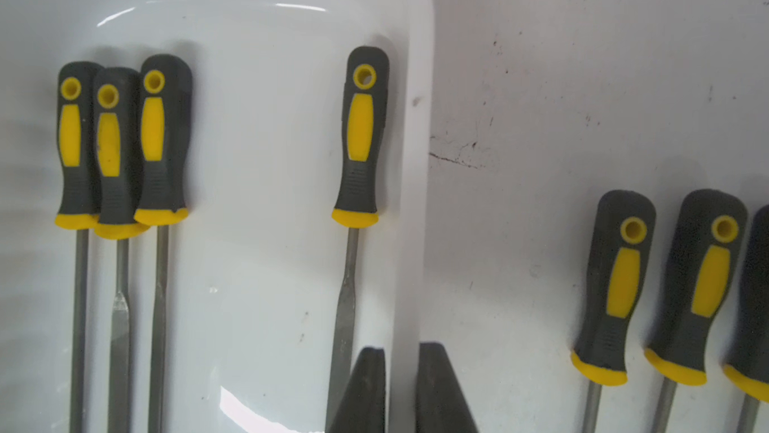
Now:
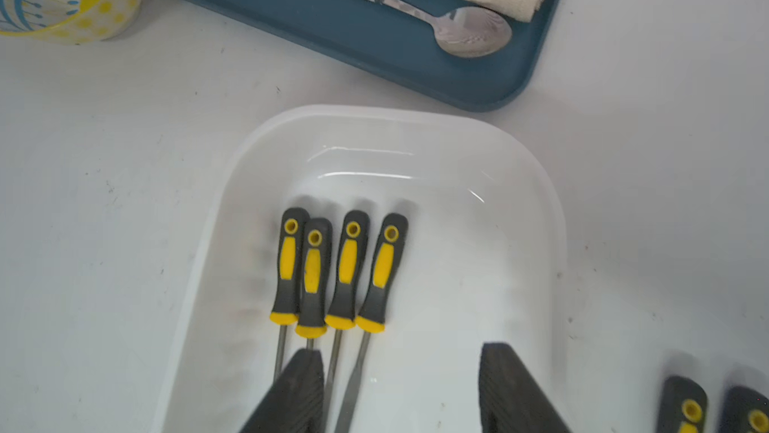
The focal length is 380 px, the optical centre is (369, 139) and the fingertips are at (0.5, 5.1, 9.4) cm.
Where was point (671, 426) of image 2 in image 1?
[606, 255]
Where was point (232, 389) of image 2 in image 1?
[12, 315]
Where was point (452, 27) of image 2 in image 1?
out of view
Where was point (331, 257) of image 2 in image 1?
[135, 122]
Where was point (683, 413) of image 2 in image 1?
[622, 236]
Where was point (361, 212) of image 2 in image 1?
[169, 56]
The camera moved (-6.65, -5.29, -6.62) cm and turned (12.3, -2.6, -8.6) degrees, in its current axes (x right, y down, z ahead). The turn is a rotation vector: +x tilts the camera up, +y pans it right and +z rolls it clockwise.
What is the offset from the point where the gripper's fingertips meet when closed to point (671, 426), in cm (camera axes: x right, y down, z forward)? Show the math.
In image 1: (606, 255)
Lens distortion: small
Corrected for the turn = (606, 255) rotated by (-12.3, 2.6, 8.6) degrees = (629, 400)
Shift in x = 629 - 671 = -42 px
Pixels from centre = 629 - 369 = 260 px
Depth = (focal length * move right - pixels from centre * move ahead) / shift = (380 * (-6.65) - 260 * (-6.62)) / (-42) = (-2527 - (-1721.2)) / (-42) = -805.8 / (-42) = 19.2 cm
Right of the camera ≈ 15.2 cm
Down from the camera ≈ 13.5 cm
From the fingertips = (right, down, depth) - fingertips = (15.2, 13.5, 19.2) - (0.5, 5.1, 9.4) = (14.7, 8.4, 9.8) cm
Between the fingers? no
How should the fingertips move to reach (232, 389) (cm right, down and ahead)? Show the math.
In image 1: (12, 315)
Lens distortion: small
Corrected for the turn = (12, 315) rotated by (-12.3, 2.6, 8.6) degrees = (-25, 353)
Shift in x = -25 - 232 = -257 px
Pixels from centre = -25 - 369 = -394 px
Depth = (focal length * move right - pixels from centre * move ahead) / shift = (380 * (-6.65) - (-394) * (-6.62)) / (-257) = (-2527 - 2608.28) / (-257) = -5135.28 / (-257) = 20.0 cm
Right of the camera ≈ -7.3 cm
Down from the camera ≈ 12.3 cm
From the fingertips = (right, down, depth) - fingertips = (-7.3, 12.3, 20.0) - (0.5, 5.1, 9.4) = (-7.8, 7.2, 10.6) cm
Between the fingers? no
